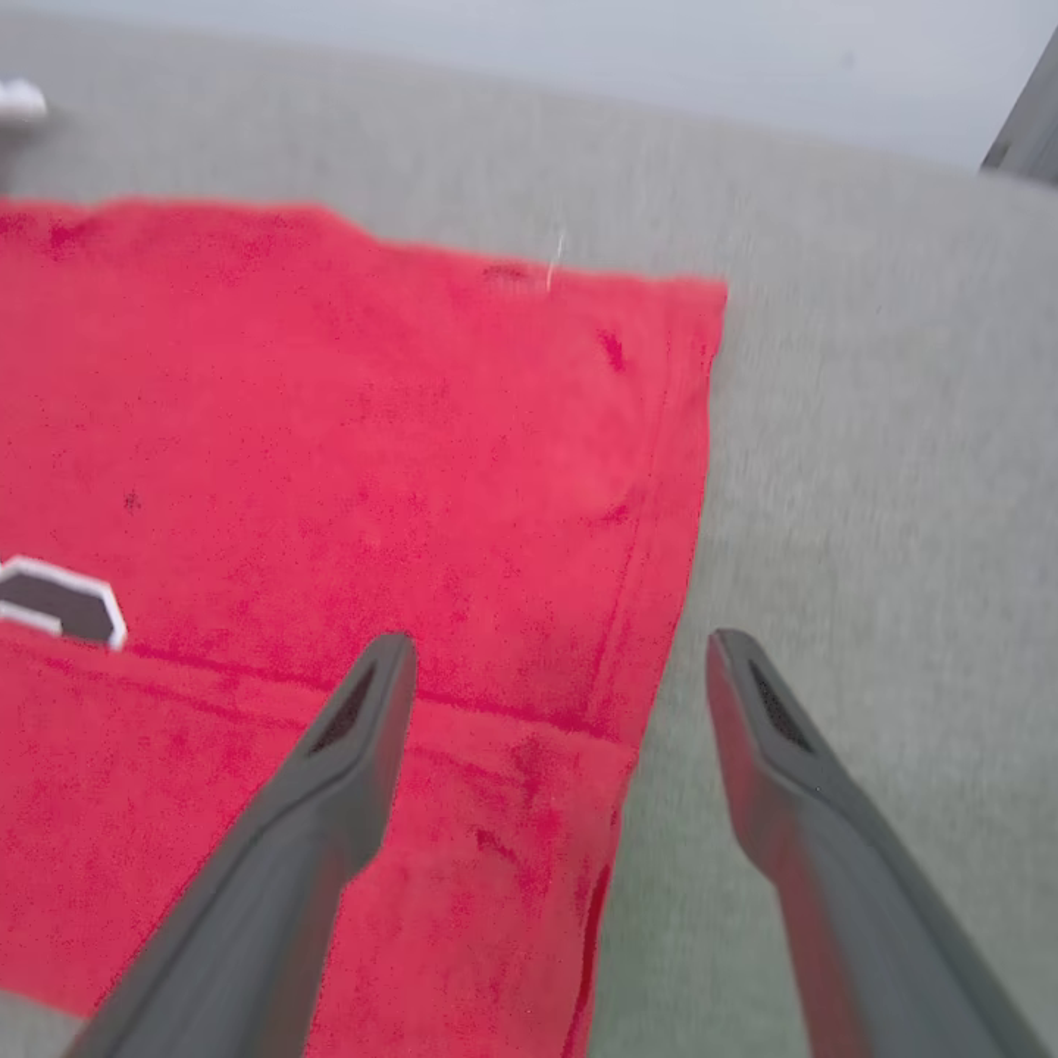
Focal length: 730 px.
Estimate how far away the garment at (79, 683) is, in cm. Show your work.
Physical span: about 25.1 cm
Edge pixels: (11, 989), (187, 204)
Span in pixels = sqrt((187 - 11)^2 + (989 - 204)^2) = 804 px
Depth = focal length * physical span / span in pixels = 730 * 25.1 / 804 = 22.8 cm
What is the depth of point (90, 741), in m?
0.191
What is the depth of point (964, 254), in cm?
30.4
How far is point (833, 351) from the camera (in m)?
0.272
